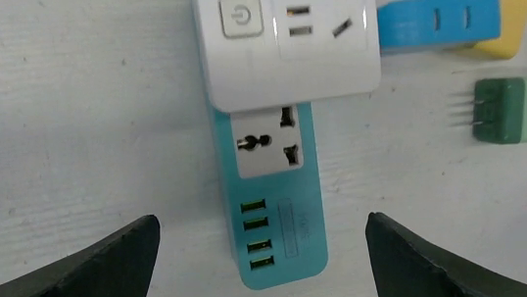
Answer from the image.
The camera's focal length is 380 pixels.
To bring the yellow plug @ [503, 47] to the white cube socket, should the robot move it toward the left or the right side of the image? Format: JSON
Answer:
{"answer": "left"}
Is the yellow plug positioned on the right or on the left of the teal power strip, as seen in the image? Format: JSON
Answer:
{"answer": "right"}
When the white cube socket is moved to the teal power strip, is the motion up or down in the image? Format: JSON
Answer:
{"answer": "down"}
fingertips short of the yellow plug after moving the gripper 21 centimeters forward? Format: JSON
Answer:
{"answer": false}
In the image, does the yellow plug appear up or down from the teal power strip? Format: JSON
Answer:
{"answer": "up"}
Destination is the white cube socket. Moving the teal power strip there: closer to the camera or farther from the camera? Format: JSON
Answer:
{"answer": "closer"}
